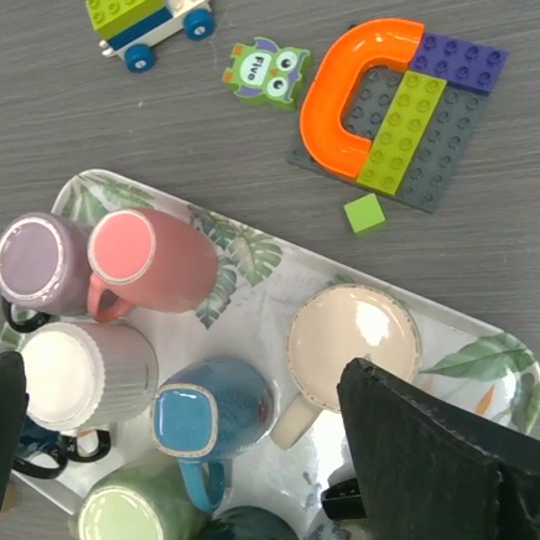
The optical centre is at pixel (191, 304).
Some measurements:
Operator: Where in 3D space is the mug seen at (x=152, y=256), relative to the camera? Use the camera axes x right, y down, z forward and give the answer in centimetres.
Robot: [-2.8, -3.4, 38.5]
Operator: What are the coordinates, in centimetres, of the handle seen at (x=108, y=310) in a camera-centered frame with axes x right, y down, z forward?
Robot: [-7.2, 0.5, 46.3]
